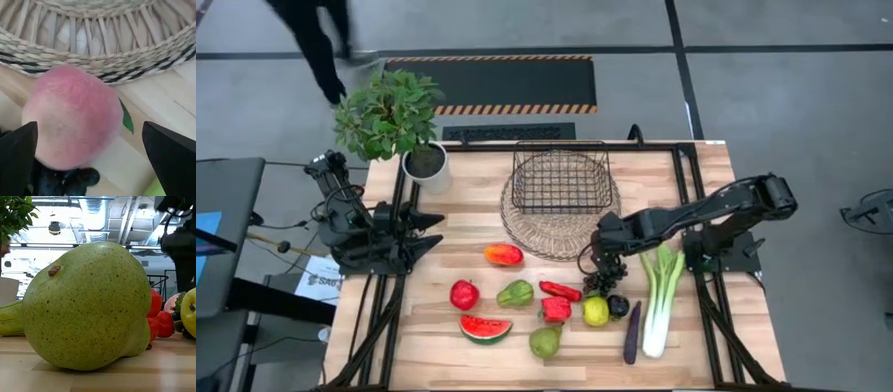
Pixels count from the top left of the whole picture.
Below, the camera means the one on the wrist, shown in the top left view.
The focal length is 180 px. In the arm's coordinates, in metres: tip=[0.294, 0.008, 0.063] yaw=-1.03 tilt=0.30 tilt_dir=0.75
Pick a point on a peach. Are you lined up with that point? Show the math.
Peach: at (72, 117)
Where the gripper would land: (90, 123)
Offset right in the image ≈ -0.013 m
Offset up in the image ≈ 0.004 m
Image right, in the arm's axes = (cos(yaw), sin(yaw)) = (cos(-1.03), sin(-1.03)) = (0.515, -0.857)
Image up, in the arm's axes = (-sin(yaw), cos(yaw)) = (0.857, 0.515)
Move = offset right × image right + offset up × image up = -0.013 × (0.515, -0.857) + 0.004 × (0.857, 0.515) = (-0.003, 0.013) m
Goal = tip + move = (0.294, 0.008) + (-0.003, 0.013) = (0.291, 0.021) m
Distance to move = √((-0.003)² + 0.013²) = 0.013 m
Lined up (within 0.02 m)? 0.013 < 0.02, so yes
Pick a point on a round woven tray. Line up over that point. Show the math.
Round woven tray: at (116, 32)
Where the gripper would land: (90, 123)
Offset right in the image ≈ 0.025 m
Offset up in the image ≈ 0.077 m
Image right, in the arm's axes = (cos(yaw), sin(yaw)) = (cos(-1.03), sin(-1.03)) = (0.515, -0.857)
Image up, in the arm's axes = (-sin(yaw), cos(yaw)) = (0.857, 0.515)
Move = offset right × image right + offset up × image up = 0.025 × (0.515, -0.857) + 0.077 × (0.857, 0.515) = (0.079, 0.018) m
Goal = tip + move = (0.294, 0.008) + (0.079, 0.018) = (0.373, 0.026) m
Distance to move = √(0.079² + 0.018²) = 0.081 m
Already lined up (within 0.02 m)? 0.081 ≥ 0.02, so no
